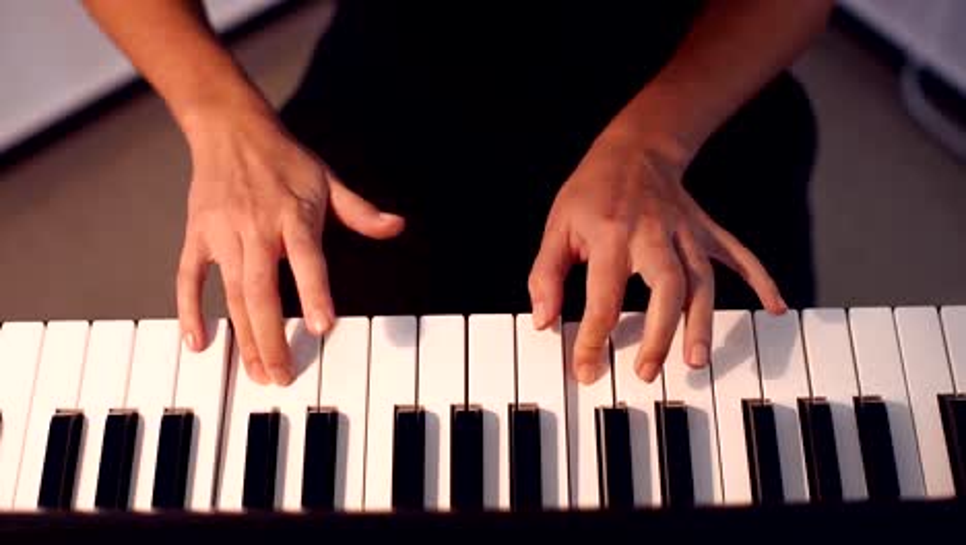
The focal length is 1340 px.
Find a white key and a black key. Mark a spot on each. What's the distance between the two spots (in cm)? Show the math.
White key: pixel (494, 399), depth ~ 66.2 cm
Black key: pixel (673, 453), depth ~ 64.6 cm
Offset across the image ~ 9.0 cm
Depth offset = 66.2 - 64.6 = 1.6 cm
Straight-line distance = sqrt(offset across the image**2 + depth offset**2) = sqrt(9.0**2 + 1.6**2) = 9.1 cm
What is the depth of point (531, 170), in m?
0.813
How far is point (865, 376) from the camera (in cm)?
66.9
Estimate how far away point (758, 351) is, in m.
0.674
